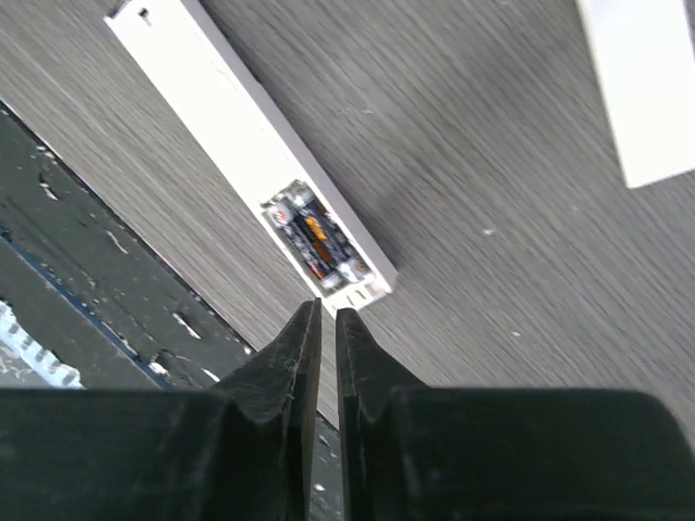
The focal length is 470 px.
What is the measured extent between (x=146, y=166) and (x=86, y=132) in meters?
0.03

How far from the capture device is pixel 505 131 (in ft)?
0.59

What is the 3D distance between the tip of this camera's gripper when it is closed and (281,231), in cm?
5.5

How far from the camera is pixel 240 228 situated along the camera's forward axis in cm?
22.0

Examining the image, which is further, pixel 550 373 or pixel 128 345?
pixel 128 345

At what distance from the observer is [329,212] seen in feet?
0.61

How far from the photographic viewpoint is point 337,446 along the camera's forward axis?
25.4 cm

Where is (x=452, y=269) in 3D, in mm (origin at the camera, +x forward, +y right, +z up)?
(206, 45, -4)

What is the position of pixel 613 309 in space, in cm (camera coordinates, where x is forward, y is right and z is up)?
(19.7, 11.0, -2.1)

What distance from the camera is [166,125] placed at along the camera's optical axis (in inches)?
8.24

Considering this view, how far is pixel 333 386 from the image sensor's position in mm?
242

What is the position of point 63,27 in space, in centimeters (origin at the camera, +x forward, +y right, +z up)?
(20.3, -12.6, 10.3)

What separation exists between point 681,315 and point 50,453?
0.22 meters

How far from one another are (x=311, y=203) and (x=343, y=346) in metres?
0.09

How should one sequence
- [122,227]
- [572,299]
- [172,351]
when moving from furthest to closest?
1. [172,351]
2. [122,227]
3. [572,299]

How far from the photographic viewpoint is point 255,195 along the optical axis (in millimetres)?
188

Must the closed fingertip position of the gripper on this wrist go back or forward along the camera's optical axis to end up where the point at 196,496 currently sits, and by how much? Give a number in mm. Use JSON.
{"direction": "back", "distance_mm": 115}

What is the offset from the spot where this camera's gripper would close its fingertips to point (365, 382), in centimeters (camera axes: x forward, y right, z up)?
(-6.6, 1.0, -0.4)

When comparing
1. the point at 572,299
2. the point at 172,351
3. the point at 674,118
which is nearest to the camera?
the point at 674,118

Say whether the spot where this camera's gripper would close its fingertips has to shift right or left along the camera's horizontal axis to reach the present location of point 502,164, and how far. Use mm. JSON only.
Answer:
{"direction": "right", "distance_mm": 67}

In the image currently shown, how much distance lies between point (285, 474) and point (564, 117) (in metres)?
0.16

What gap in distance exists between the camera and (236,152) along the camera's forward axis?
7.20 inches

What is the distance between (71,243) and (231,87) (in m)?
0.14

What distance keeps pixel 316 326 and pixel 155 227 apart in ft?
0.45

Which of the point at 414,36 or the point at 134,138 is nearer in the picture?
the point at 414,36

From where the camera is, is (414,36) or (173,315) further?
(173,315)

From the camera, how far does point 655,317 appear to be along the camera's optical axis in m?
0.20
